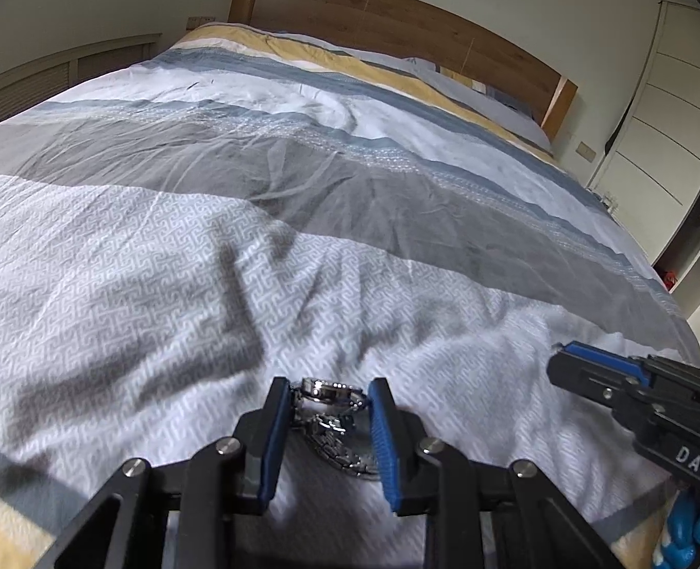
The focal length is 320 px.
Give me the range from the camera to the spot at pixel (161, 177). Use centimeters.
19.6
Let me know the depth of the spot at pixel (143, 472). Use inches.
2.2
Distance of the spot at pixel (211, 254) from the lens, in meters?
0.155
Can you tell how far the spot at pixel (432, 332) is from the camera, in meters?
0.172
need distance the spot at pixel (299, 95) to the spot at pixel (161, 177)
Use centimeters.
42.1
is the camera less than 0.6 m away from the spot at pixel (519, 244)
yes
